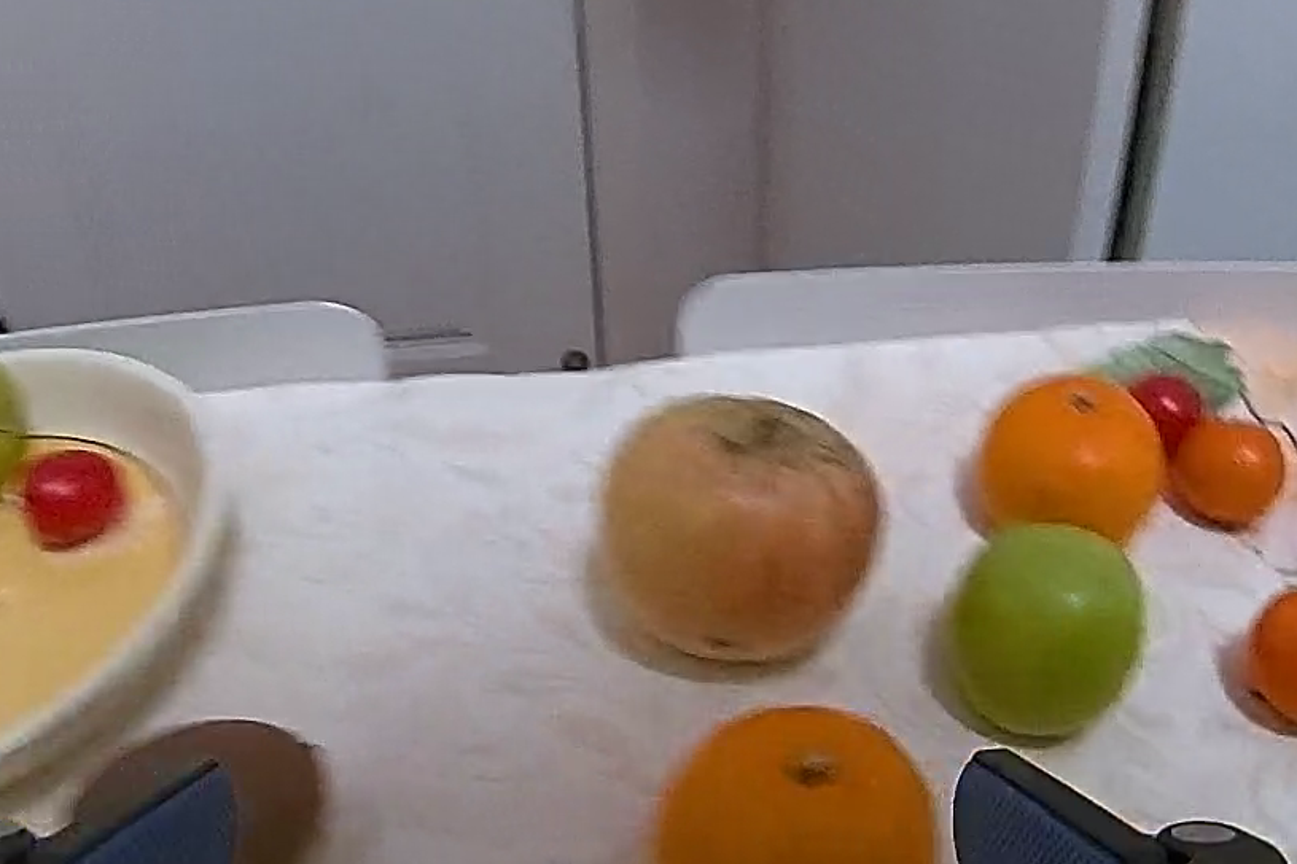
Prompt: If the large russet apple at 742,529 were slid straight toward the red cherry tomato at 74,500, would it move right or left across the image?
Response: Left.

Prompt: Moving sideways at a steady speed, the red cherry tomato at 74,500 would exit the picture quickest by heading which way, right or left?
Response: Left.

